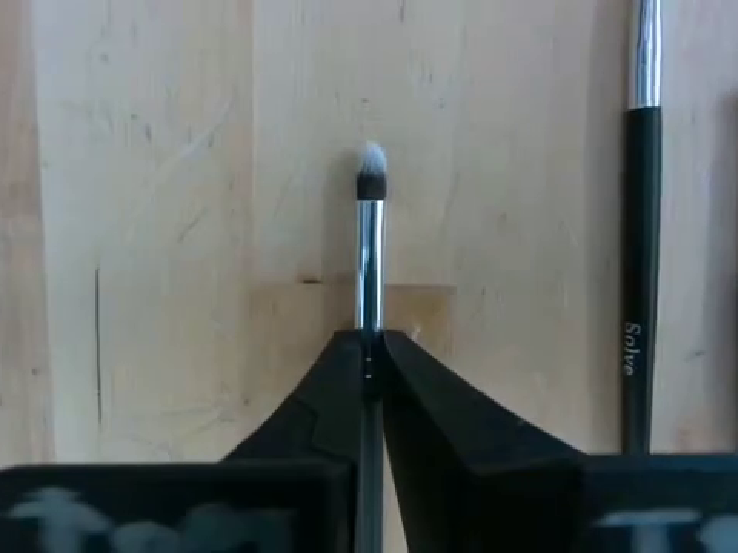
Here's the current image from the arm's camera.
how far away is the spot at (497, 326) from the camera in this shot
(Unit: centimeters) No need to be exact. 9 centimetres
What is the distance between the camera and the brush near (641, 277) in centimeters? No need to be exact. 8 centimetres
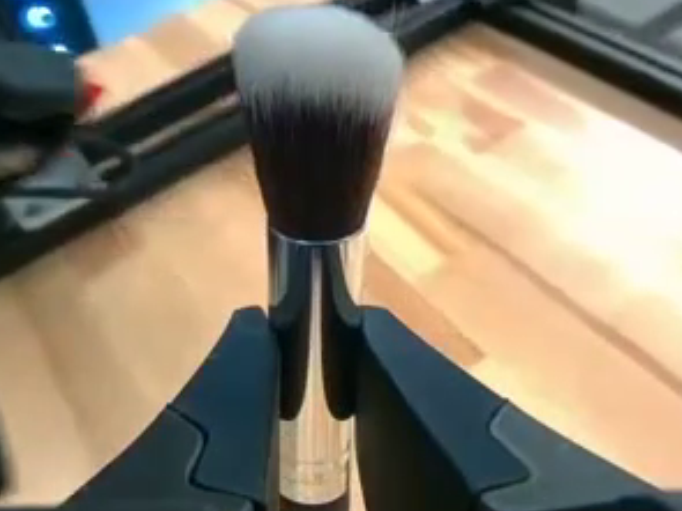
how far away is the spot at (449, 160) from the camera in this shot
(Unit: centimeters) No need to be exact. 43 centimetres
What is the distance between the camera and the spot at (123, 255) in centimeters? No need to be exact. 41 centimetres
